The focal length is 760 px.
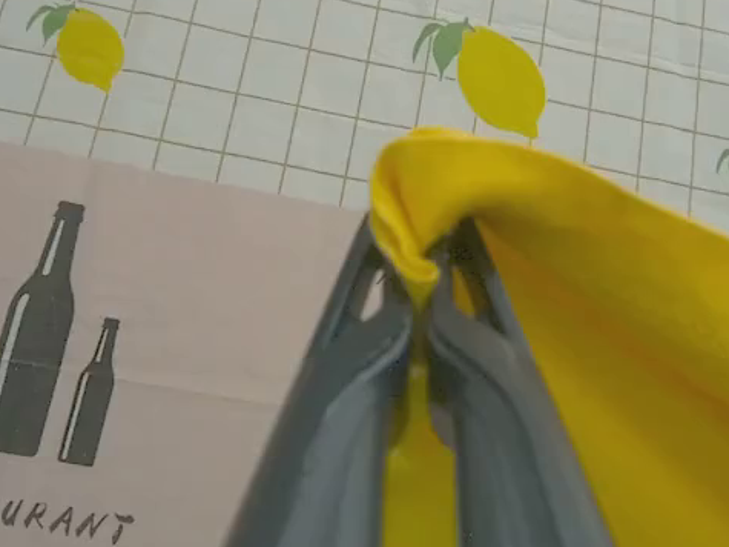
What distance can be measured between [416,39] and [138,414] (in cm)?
32.9

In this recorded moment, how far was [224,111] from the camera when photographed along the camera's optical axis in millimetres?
533

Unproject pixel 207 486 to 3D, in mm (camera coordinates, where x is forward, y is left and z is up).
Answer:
(505, 99, -134)

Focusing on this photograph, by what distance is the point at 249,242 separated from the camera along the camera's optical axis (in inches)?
20.66

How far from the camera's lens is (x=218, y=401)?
1.678 ft

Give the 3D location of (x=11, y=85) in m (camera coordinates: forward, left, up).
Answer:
(0.515, 0.244, 0.130)

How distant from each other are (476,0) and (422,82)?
84 millimetres

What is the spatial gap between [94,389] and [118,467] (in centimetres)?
5.1

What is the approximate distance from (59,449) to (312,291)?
186mm

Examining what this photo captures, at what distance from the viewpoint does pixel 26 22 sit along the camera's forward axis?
20.52 inches

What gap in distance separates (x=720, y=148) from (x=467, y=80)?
0.21 metres

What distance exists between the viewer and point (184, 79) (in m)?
0.53

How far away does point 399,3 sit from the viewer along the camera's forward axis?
0.56 metres

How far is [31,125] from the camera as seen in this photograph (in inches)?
20.22

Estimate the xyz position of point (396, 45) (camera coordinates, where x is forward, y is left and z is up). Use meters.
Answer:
(0.557, -0.024, 0.173)

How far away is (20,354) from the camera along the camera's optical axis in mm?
497

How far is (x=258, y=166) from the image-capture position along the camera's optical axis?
20.94 inches

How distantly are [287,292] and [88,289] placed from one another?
13.0 cm
